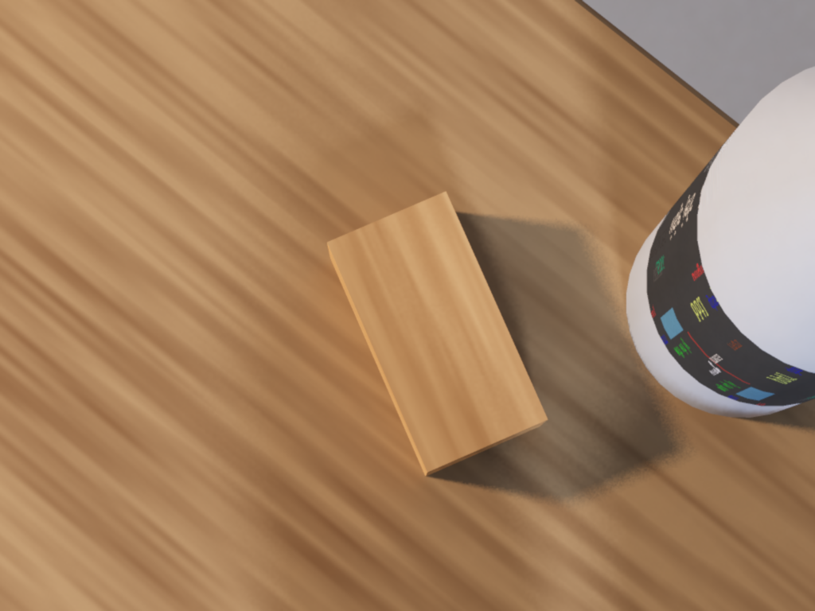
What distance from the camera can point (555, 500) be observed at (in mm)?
480

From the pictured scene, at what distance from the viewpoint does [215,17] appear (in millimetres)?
497

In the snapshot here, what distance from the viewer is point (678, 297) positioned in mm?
406

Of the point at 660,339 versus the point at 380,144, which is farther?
the point at 380,144

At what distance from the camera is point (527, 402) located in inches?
18.00

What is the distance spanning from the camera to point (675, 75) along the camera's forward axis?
1.631 feet

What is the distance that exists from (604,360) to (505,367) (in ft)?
0.126

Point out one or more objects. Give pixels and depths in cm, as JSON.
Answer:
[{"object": "block", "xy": [436, 333], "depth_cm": 45.9}]

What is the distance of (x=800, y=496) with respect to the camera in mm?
481

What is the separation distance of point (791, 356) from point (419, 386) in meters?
0.122

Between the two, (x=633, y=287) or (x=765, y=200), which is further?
(x=633, y=287)

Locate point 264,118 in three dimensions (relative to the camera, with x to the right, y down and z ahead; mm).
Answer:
(-38, -50, 493)

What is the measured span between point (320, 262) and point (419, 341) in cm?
4.4

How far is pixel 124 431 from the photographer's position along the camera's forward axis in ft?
1.581

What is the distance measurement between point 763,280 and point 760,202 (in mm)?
15

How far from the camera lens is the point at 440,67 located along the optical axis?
0.495 meters

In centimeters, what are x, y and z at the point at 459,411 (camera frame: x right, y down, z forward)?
(1.3, 2.6, 45.7)

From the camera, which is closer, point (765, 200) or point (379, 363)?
point (765, 200)
